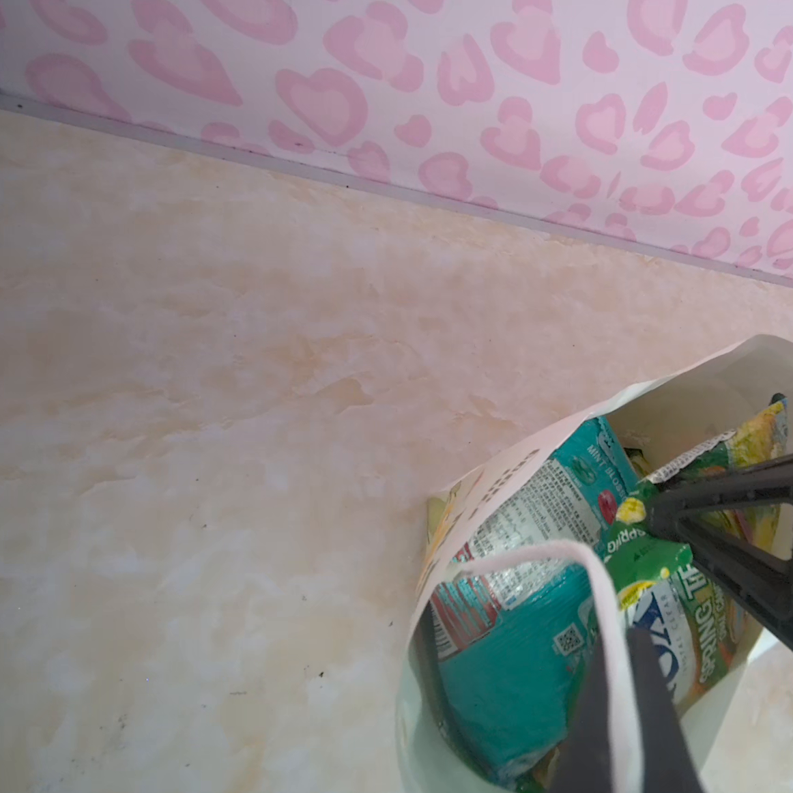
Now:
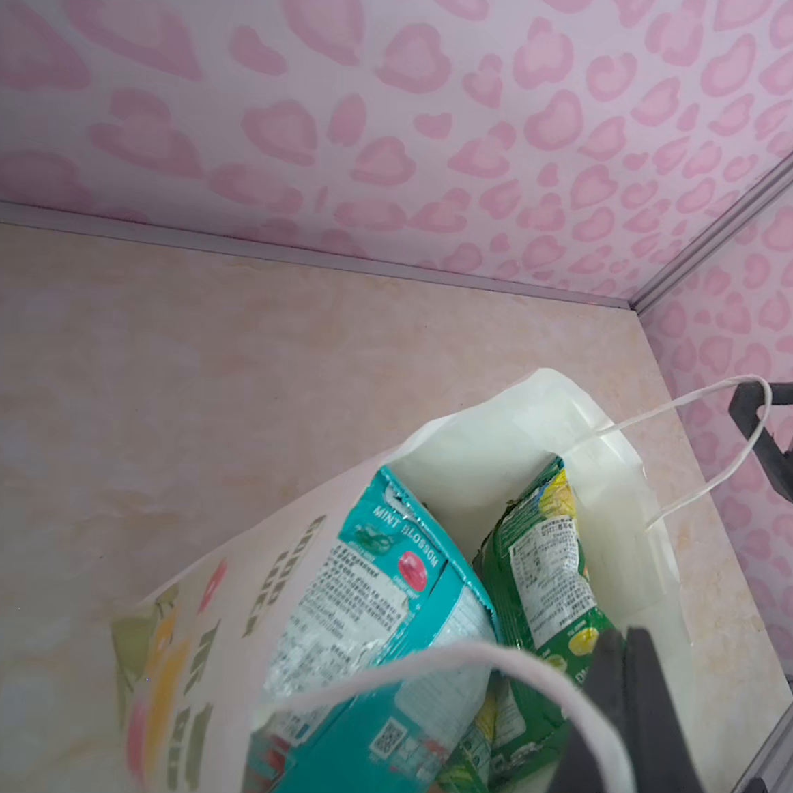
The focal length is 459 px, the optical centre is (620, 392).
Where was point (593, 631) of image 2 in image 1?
moved
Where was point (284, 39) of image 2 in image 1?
[621, 38]
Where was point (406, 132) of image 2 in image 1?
[694, 116]
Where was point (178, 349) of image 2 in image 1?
[515, 299]
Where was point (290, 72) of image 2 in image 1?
[619, 68]
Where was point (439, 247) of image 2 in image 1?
[695, 231]
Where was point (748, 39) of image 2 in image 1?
out of view
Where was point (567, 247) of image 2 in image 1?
out of view
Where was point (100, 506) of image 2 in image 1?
[469, 406]
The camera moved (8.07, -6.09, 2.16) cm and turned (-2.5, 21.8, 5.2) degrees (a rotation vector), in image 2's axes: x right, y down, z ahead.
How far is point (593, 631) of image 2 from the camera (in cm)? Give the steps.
Same point in image 1: it moved, so can't triangulate
Estimated depth ≈ 18.8 cm
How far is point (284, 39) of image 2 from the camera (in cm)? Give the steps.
Same point in image 1: (621, 38)
Lens distortion: small, but non-square pixels can throw off triangulation
Estimated depth ≈ 36.2 cm
